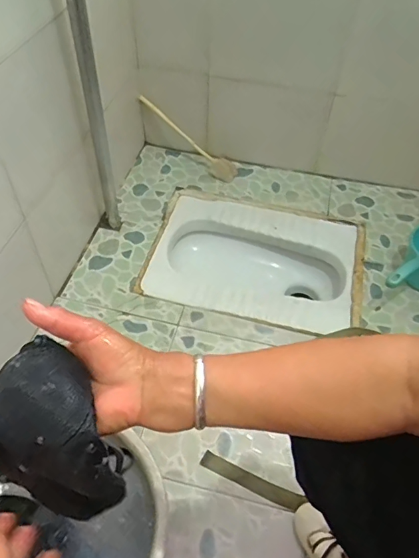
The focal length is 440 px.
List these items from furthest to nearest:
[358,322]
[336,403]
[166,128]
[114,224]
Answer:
1. [166,128]
2. [114,224]
3. [358,322]
4. [336,403]

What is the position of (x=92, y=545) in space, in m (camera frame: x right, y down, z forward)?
(-0.164, 0.372, 0.637)

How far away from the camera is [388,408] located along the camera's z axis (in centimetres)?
32.7

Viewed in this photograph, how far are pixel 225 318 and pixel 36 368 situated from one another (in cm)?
65.4

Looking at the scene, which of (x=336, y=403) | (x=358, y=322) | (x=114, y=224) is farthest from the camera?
(x=114, y=224)

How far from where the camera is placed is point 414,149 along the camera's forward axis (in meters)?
1.293

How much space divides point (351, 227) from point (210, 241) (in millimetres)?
376

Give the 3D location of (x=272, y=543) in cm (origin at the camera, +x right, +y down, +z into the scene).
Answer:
(9.7, 40.7, 70.3)

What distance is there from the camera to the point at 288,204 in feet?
4.010

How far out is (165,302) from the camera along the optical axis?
99.9 centimetres

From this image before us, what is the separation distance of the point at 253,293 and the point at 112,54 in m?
0.764

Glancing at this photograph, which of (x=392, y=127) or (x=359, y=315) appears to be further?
(x=392, y=127)

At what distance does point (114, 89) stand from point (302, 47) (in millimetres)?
540

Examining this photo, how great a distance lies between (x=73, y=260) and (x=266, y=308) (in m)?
0.468

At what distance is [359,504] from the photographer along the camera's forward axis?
39.3 centimetres

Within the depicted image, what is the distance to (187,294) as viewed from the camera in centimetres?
104.3

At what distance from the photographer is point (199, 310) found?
3.282ft

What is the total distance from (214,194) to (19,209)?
24.04 inches

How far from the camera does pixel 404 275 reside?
3.020ft

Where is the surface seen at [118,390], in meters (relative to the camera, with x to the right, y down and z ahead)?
(-0.070, 0.084, 0.340)

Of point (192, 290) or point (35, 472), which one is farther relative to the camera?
point (192, 290)

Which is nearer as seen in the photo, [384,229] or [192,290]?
[192,290]

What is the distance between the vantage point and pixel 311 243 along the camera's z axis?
1139 mm
